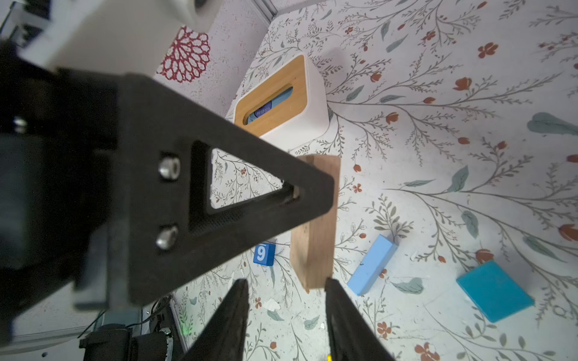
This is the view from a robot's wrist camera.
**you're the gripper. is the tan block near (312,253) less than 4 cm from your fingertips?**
Yes.

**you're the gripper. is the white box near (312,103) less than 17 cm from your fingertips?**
No.

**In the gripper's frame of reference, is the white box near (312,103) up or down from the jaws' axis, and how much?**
Up: 4.5 cm.

